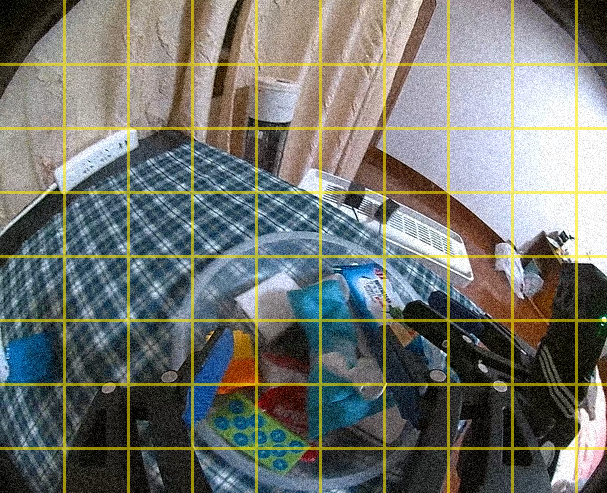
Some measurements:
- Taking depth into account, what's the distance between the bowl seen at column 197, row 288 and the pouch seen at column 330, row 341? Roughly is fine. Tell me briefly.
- They're about 4 in apart.
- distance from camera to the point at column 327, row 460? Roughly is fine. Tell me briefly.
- 5 in from the camera.
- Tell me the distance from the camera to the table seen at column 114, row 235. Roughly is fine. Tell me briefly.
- It's 8 in away.
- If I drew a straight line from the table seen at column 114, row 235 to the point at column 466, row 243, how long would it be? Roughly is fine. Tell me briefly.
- About 97 in.
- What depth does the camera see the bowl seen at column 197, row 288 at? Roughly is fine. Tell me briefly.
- I'd say 7 in.
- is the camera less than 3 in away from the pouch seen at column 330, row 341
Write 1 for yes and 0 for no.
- 0
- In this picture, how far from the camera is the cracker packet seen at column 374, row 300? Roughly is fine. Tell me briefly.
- That's 7 in.
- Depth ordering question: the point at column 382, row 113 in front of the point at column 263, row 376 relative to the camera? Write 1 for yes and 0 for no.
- 0
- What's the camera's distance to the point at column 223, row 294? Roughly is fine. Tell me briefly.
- Approximately 7 in.
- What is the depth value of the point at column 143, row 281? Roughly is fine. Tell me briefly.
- I'd estimate 7 in.
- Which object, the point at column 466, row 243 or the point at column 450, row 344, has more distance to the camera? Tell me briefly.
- I'd go with the point at column 466, row 243.
